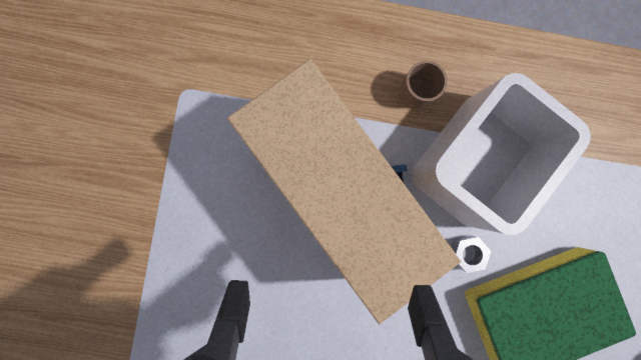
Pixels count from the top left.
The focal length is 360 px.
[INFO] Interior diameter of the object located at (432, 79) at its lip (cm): 2.7 centimeters
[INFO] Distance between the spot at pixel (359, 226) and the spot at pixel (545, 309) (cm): 18.4 centimeters
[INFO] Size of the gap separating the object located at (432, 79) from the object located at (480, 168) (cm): 2.2 centimeters
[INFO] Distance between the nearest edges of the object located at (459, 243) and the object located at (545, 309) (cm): 1.5 centimeters
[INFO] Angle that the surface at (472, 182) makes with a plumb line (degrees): 90°
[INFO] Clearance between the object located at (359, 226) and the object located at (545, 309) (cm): 6.4 centimeters
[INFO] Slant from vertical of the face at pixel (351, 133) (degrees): 90°
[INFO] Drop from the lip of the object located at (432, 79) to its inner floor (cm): 2.9 centimeters
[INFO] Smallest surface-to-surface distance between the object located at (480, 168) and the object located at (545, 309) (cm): 4.5 centimeters
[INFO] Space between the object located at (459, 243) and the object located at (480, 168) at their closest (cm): 0.7 centimeters
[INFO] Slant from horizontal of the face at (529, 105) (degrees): 90°
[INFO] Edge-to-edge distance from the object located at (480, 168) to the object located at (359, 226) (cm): 3.1 centimeters
